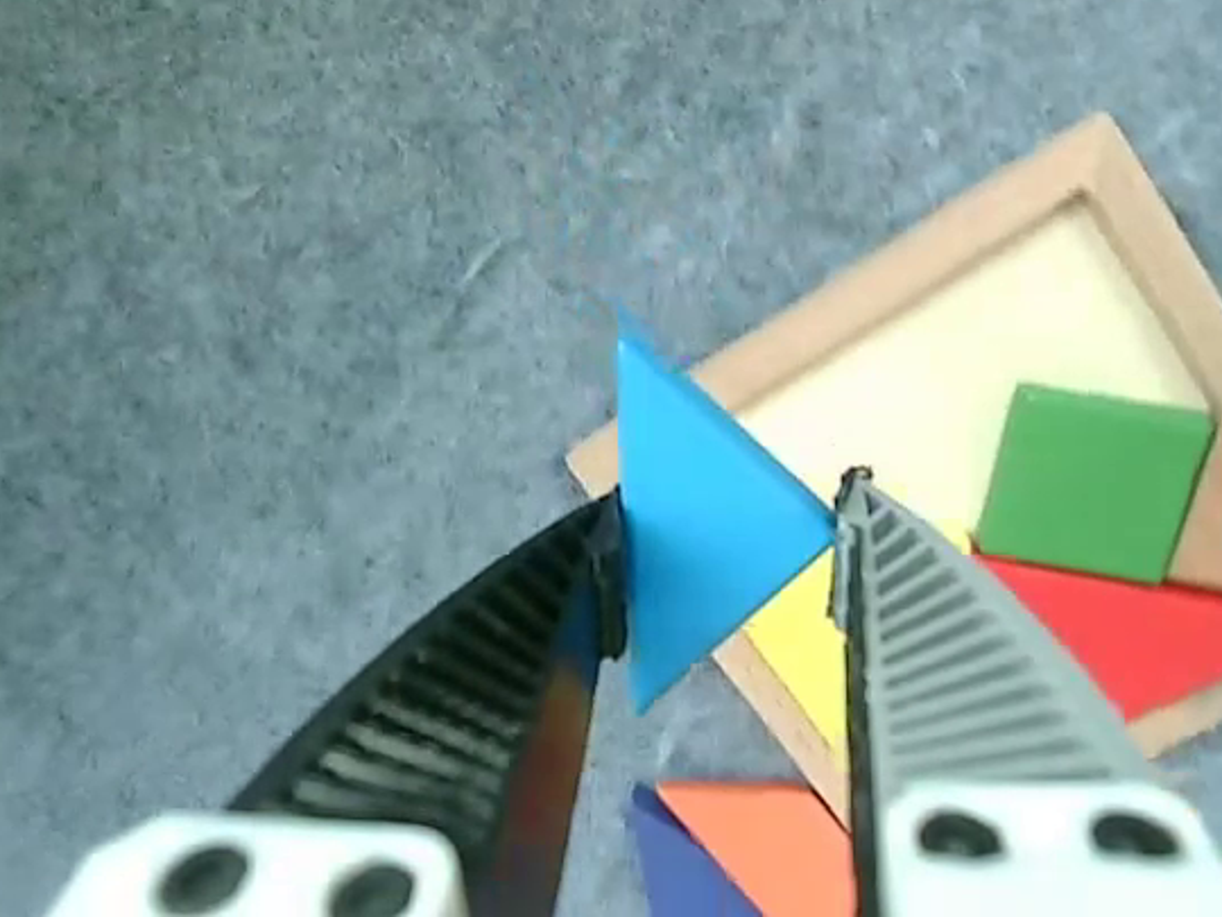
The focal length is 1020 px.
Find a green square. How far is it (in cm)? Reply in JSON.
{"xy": [1091, 483], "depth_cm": 19.5}
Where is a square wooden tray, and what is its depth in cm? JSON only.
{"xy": [872, 272], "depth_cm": 19.4}
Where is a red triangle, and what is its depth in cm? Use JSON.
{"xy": [1141, 635], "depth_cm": 20.2}
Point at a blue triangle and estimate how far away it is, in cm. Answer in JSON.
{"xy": [702, 510], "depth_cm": 12.5}
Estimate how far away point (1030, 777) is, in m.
0.08
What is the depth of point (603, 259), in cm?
20.4
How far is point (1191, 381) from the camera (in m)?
0.19
